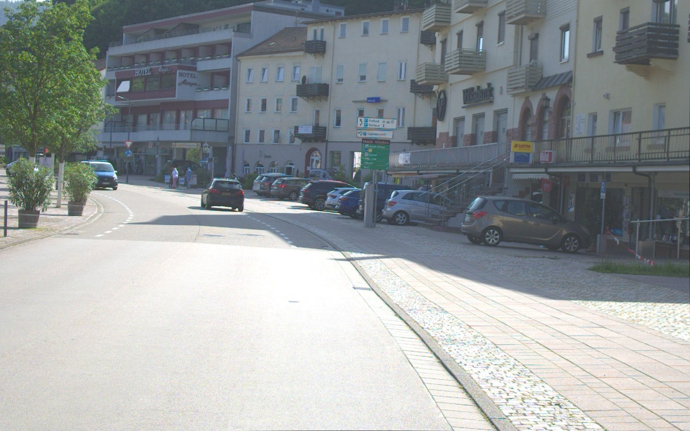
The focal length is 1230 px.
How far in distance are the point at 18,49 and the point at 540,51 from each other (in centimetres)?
2582

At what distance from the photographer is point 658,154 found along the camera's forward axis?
3585cm

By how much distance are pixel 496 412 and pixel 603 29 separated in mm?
40618

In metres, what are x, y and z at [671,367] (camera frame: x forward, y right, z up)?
(11.32, 3.02, -1.43)

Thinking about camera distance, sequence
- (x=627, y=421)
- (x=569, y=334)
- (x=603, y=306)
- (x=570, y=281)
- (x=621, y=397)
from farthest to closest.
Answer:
1. (x=570, y=281)
2. (x=603, y=306)
3. (x=569, y=334)
4. (x=621, y=397)
5. (x=627, y=421)

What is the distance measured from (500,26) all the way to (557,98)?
11.3 m

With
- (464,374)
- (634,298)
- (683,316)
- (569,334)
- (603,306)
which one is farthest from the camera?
(634,298)

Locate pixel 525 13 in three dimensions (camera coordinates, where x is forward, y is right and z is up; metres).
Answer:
(55.67, 8.24, 8.90)

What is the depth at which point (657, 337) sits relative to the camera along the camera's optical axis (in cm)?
1394

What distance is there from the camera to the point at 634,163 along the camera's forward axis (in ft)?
123

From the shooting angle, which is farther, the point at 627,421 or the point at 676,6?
the point at 676,6

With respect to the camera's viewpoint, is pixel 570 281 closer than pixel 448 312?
No

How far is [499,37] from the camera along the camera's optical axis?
62.0 meters

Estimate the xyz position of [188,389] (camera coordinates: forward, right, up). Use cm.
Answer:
(959, -120, -138)

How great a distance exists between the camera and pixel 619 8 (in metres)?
46.0

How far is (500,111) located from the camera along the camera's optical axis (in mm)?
61613

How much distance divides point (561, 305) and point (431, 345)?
5868mm

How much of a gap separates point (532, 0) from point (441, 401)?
50093 millimetres

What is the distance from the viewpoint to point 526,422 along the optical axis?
841cm

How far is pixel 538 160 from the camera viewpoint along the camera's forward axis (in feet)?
152

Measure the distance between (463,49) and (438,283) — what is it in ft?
157

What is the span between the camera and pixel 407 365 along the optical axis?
11218 millimetres

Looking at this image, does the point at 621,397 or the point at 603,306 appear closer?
the point at 621,397
